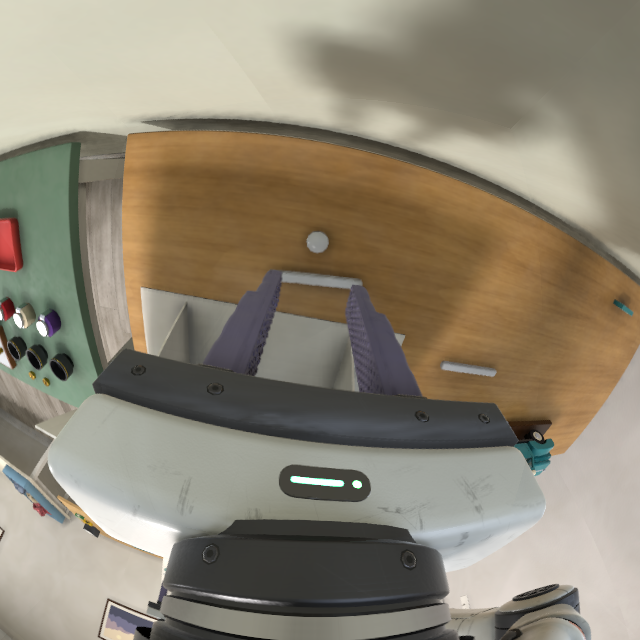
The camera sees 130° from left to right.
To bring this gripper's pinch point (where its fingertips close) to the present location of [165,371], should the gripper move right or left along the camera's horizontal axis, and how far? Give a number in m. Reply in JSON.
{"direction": "left", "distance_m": 0.040}

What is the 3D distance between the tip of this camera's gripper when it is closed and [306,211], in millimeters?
176

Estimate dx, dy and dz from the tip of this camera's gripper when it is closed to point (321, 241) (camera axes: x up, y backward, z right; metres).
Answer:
(0.078, -0.136, 0.006)

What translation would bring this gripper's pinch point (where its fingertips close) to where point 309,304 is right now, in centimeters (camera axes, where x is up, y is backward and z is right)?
(0.2, -19.2, -1.1)

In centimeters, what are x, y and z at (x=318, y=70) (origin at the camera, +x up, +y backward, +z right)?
(15.0, -12.3, -0.1)

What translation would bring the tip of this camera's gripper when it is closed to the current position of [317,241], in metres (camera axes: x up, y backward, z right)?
(0.078, -0.136, 0.001)

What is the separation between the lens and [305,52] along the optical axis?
0.329 ft

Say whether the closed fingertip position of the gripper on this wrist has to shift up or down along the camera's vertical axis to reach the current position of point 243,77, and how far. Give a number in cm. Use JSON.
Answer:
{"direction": "up", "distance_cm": 15.2}

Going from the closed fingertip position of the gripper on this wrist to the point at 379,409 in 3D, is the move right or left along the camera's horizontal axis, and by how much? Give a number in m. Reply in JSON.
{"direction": "right", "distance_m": 0.021}

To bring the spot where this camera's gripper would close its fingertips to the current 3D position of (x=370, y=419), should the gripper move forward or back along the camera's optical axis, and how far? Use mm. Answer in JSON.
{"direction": "back", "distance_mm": 136}

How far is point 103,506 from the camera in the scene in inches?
1.47

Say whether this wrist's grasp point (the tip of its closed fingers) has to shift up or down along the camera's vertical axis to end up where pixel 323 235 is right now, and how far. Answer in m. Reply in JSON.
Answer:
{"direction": "up", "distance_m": 0.085}

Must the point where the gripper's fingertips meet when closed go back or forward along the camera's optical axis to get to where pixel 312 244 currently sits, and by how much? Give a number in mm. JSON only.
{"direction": "forward", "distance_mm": 138}

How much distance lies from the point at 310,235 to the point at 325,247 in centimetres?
2.4

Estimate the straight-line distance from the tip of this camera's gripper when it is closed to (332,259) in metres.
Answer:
0.173

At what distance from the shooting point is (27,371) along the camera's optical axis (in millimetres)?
481

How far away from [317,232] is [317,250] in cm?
2.3

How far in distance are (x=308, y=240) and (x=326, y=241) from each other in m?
0.023

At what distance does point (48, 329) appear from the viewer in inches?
14.71

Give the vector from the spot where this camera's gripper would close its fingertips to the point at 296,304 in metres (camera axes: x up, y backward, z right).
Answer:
(0.002, -0.192, -0.029)
